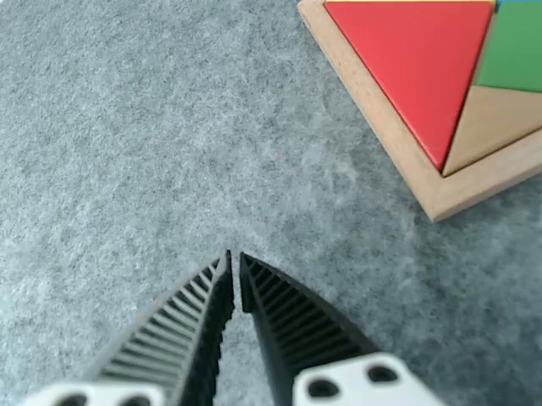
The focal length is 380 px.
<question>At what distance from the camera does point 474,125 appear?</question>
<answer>Approx. 122 mm</answer>
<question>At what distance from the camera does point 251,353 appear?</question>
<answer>Approx. 140 mm</answer>
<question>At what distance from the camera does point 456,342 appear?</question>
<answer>Approx. 116 mm</answer>
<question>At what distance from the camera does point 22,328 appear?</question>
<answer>Approx. 193 mm</answer>
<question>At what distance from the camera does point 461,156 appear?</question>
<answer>Approx. 121 mm</answer>
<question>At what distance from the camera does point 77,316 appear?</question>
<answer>Approx. 180 mm</answer>
